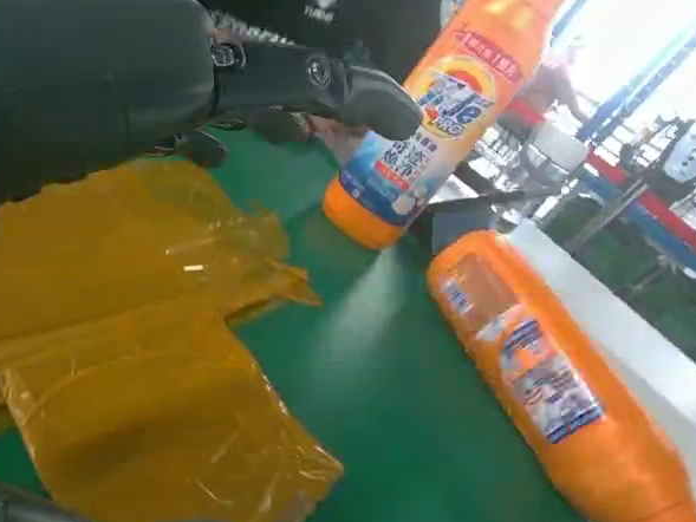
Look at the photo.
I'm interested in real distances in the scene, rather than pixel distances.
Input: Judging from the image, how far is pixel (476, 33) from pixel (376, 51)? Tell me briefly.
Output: Estimated: 46.1 centimeters.
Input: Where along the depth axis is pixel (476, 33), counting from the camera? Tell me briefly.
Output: Looks like 39.9 centimeters.
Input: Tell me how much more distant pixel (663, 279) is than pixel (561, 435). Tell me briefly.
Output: 145.2 centimeters behind.
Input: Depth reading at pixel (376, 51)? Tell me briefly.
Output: It's about 82.6 centimeters away.
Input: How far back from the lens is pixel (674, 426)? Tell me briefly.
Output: Somewhere near 49.8 centimeters.
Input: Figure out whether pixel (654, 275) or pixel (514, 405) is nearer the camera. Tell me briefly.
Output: Should be pixel (514, 405).
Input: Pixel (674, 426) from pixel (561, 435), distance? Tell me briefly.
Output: It's about 19.4 centimeters.
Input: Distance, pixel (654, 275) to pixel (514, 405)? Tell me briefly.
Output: Approximately 171.3 centimeters.
